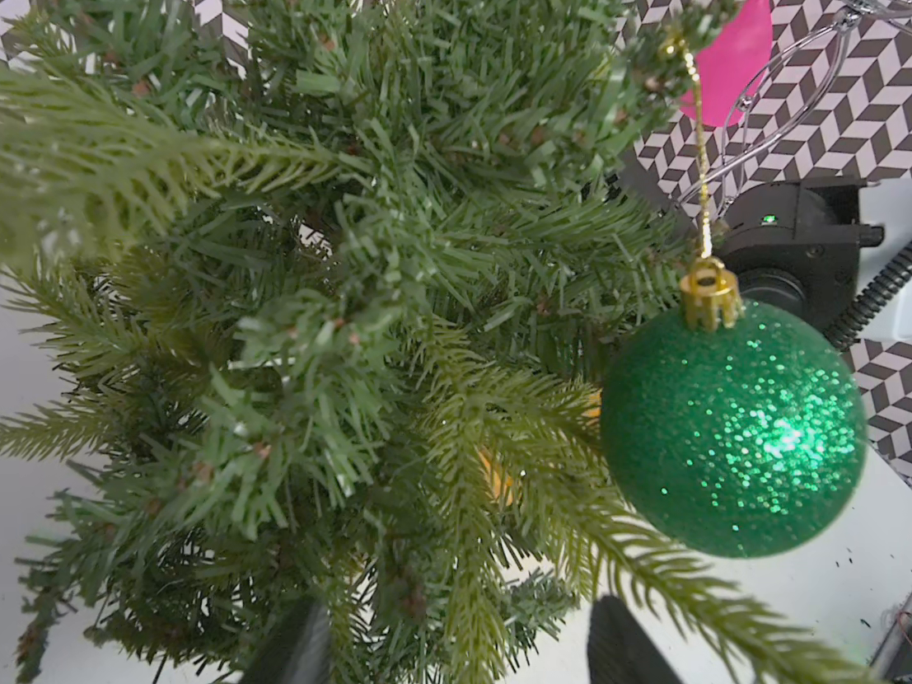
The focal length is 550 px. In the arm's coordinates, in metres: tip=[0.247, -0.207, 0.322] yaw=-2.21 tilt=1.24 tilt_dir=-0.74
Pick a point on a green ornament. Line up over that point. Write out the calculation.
Green ornament: pixel (735, 428)
Spot straight below the gripper: below the picture
Error right in the picture ~ 0.068 m
Error up in the picture ~ 0.036 m
Picture right, in the arm's axes = (cos(yaw), sin(yaw)) = (cos(-2.21), sin(-2.21)) = (-0.597, -0.803)
Picture up, in the arm's axes = (-sin(yaw), cos(yaw)) = (0.803, -0.597)
Move = error right * picture right + error up * picture up = 0.068 * (-0.597, -0.803) + 0.036 * (0.803, -0.597) = (-0.012, -0.076) m
Target = tip + move = (0.247, -0.207) + (-0.012, -0.076) = (0.235, -0.283) m
Length of the move = sqrt((-0.012)**2 + (-0.076)**2) = 0.077 m
Lined up before the move (within 0.02 m)? 0.077 >= 0.02, so no
